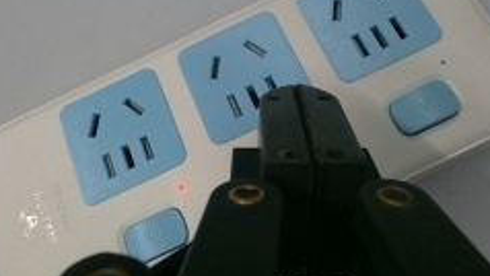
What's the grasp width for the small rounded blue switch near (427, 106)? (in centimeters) 1.1 cm
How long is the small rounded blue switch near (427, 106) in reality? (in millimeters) 19 mm
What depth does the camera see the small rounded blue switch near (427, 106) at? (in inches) 4.9 in
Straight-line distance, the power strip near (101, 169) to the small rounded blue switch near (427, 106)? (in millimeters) 96 mm
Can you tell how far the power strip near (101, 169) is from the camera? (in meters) 0.134 m
